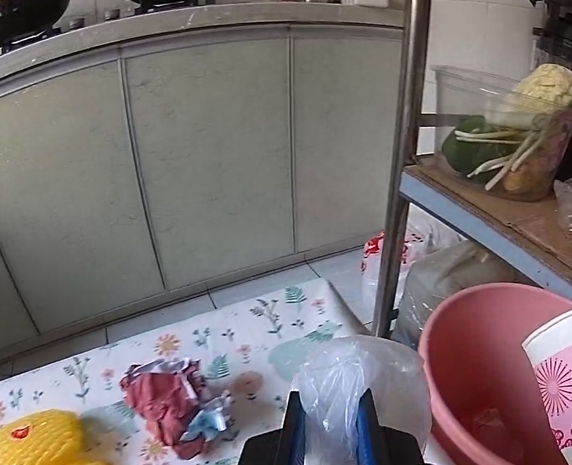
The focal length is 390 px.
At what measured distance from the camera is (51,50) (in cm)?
66.0

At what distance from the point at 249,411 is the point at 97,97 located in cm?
77.6

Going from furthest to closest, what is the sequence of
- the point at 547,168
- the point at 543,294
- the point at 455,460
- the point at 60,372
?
the point at 547,168 > the point at 543,294 > the point at 60,372 > the point at 455,460

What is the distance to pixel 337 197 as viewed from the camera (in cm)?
116.9

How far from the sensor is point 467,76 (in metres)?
0.441

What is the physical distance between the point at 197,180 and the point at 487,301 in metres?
0.770

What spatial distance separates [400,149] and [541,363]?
45.5cm

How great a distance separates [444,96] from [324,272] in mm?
801

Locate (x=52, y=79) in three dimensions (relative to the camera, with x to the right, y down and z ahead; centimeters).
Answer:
(-50.8, -35.3, 70.1)

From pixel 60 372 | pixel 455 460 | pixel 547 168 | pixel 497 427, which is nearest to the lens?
pixel 455 460

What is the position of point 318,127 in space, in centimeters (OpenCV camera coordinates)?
(8.2, -28.5, 103.3)

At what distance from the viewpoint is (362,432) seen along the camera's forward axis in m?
0.086

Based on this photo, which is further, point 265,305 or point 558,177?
point 558,177

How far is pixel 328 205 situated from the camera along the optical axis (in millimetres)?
1168

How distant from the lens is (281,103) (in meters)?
0.960

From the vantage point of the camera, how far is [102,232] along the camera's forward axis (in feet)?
2.980

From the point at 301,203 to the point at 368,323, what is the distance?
38.6 cm

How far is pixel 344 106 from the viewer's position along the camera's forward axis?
1029mm

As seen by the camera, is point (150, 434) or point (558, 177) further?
point (558, 177)

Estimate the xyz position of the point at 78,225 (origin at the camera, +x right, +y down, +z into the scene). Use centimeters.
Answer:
(-50.8, -3.7, 87.1)

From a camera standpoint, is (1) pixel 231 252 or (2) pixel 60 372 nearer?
(2) pixel 60 372

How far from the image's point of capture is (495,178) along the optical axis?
1.523ft

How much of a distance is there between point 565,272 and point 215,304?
0.926 metres
